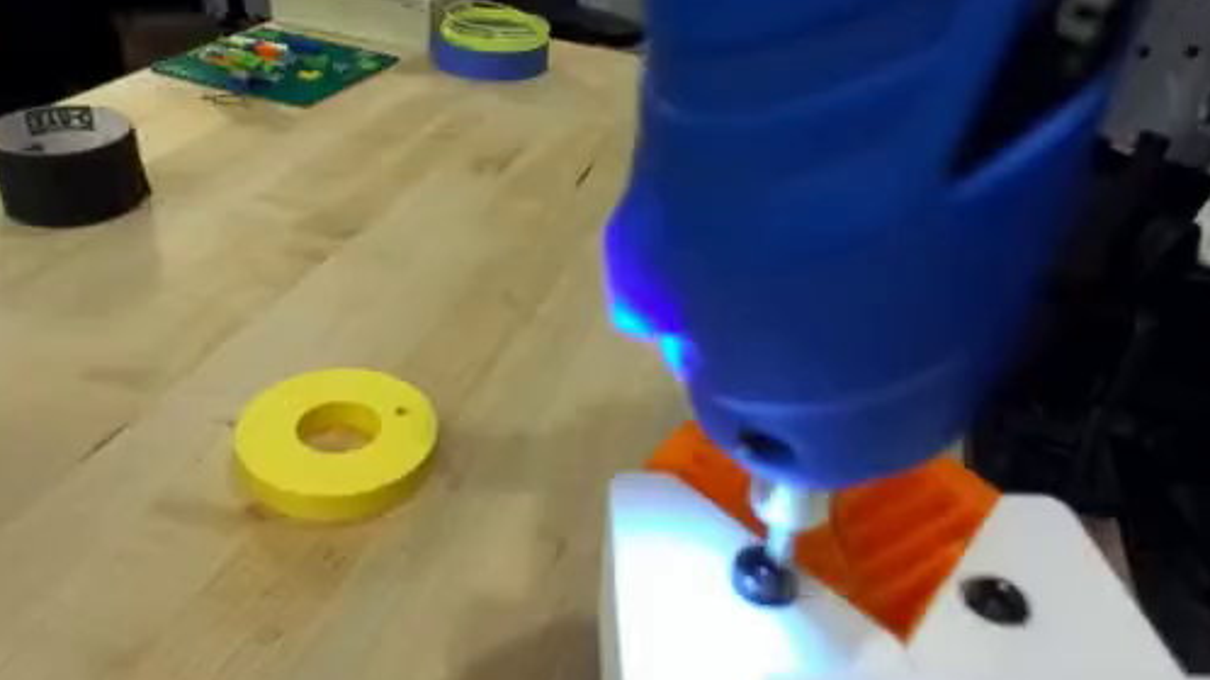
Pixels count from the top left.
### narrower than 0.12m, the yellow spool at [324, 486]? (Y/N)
Y

